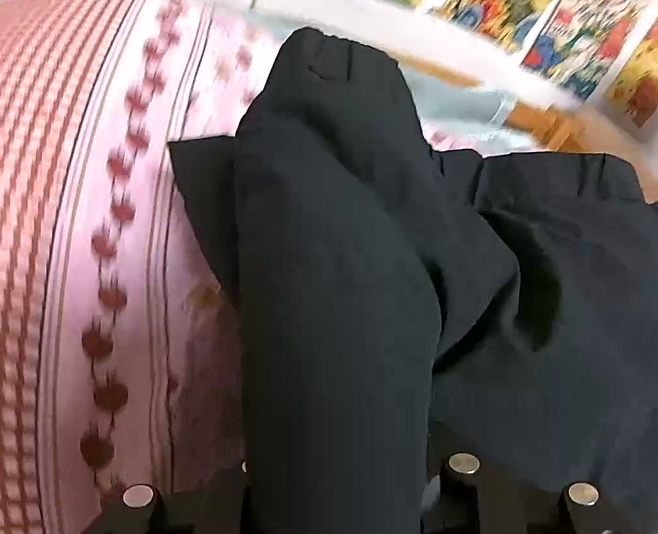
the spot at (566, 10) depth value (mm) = 588
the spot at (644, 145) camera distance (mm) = 910
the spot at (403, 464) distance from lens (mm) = 75
